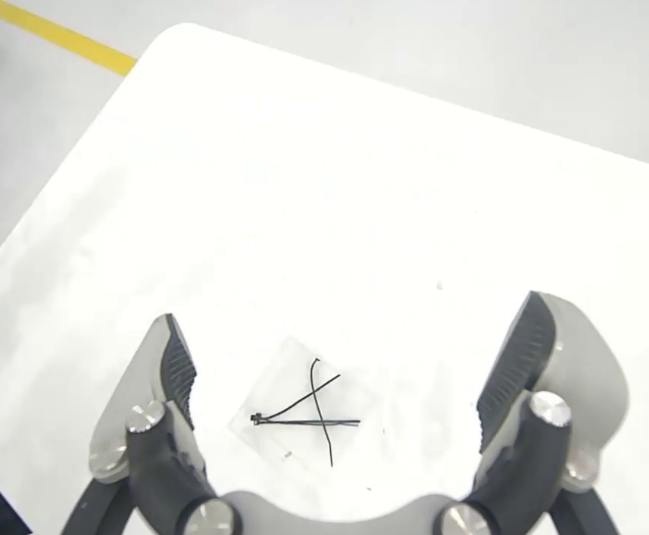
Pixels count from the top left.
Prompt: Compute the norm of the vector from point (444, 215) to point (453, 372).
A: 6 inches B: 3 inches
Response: A

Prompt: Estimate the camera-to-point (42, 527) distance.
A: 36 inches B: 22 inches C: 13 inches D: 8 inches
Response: C

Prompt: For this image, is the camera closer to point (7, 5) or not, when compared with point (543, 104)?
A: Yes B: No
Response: B

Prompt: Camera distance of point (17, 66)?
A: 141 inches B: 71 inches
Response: B

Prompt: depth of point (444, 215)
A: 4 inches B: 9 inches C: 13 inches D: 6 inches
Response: C

